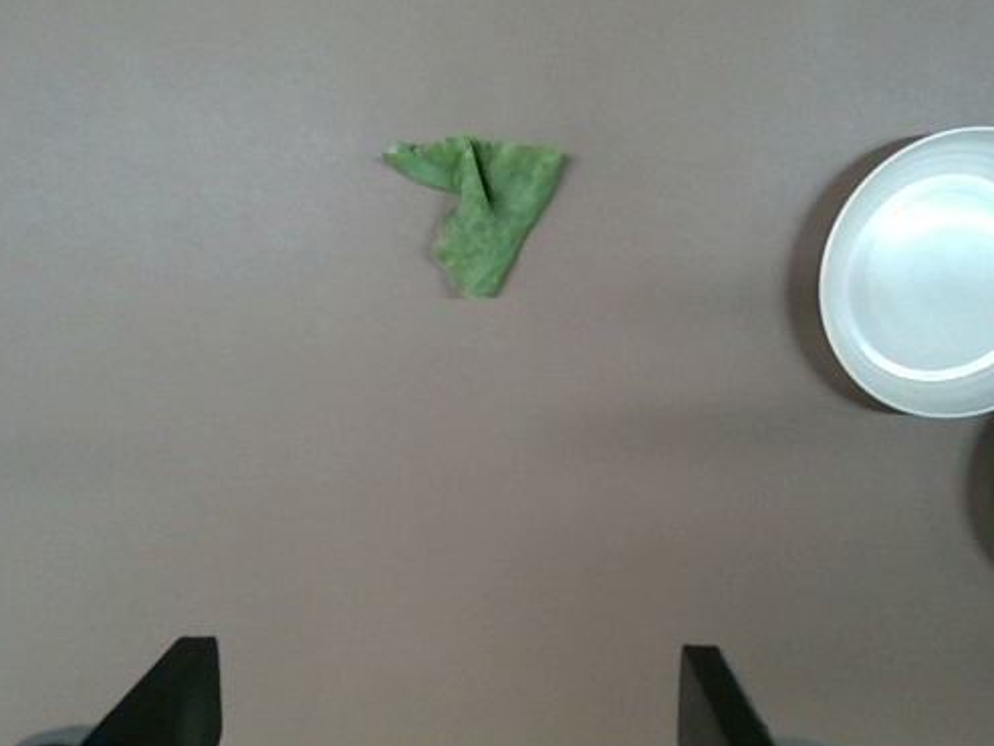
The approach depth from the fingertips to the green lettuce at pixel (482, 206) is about 14.6 inches.
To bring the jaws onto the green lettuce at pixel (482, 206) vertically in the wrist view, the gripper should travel 5.9 inches up.
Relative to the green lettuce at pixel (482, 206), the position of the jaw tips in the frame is lower.
